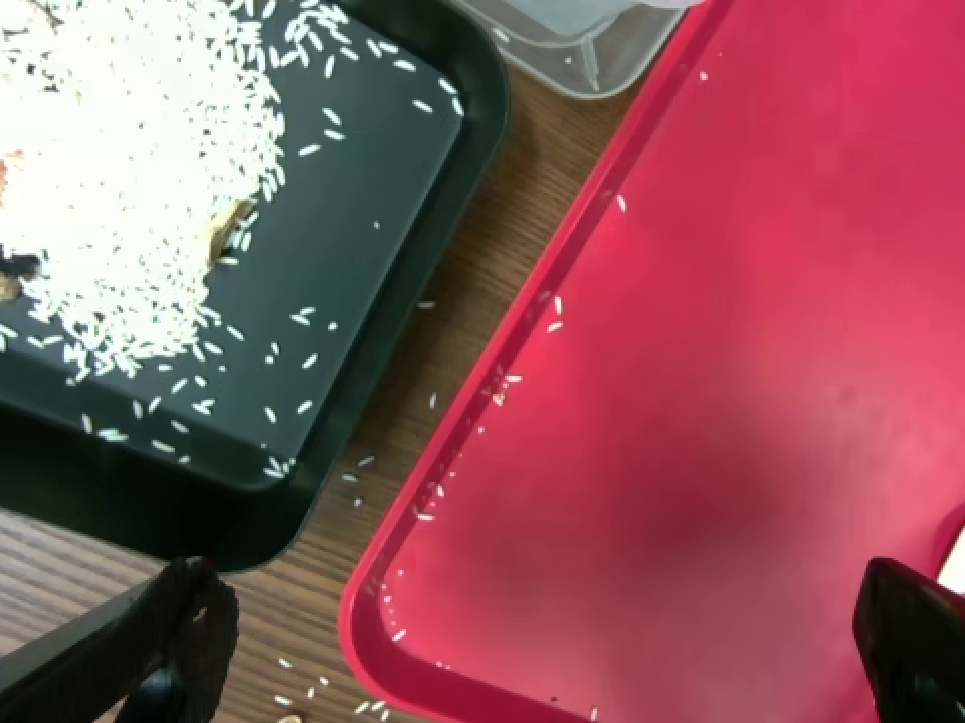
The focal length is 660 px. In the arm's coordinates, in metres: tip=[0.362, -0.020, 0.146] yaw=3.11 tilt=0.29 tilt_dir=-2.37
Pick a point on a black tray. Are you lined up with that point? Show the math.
Black tray: pixel (364, 302)
Spot straight below the gripper: (458, 350)
Gap right in the image ≈ -0.034 m
Gap up in the image ≈ 0.020 m
Image right, in the arm's axes = (cos(yaw), sin(yaw)) = (cos(3.11), sin(3.11)) = (-1.000, 0.032)
Image up, in the arm's axes = (-sin(yaw), cos(yaw)) = (-0.032, -1.000)
Move = gap right × image right + gap up × image up = -0.034 × (-1.000, 0.032) + 0.020 × (-0.032, -1.000) = (0.033, -0.021) m
Target = tip + move = (0.362, -0.020) + (0.033, -0.021) = (0.395, -0.041) m
Length of the move = √(0.033² + (-0.021)²) = 0.039 m
Lined up (within 0.02 m)? 0.039 ≥ 0.02, so no
